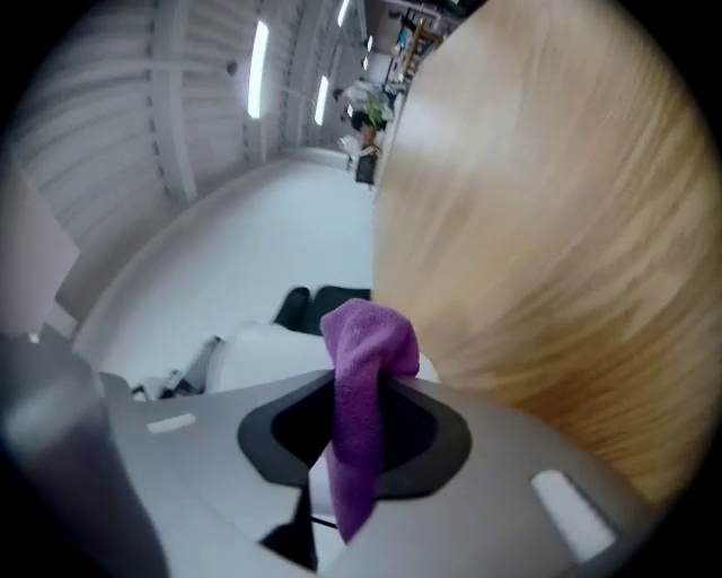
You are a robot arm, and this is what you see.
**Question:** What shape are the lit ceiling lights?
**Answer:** Long, thin strips

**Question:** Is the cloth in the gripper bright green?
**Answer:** No, the cloth in the gripper is purple.

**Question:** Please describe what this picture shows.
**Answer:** A gripper holds a purple cloth beside a light wood-grain surface, in a tilted view of a large room with a white wall, strip lights and some people in the background.

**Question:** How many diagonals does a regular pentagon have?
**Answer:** A regular pentagon has five diagonals.

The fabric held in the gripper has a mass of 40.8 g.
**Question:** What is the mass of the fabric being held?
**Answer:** 40.8 g

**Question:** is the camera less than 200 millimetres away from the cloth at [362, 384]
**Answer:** Yes

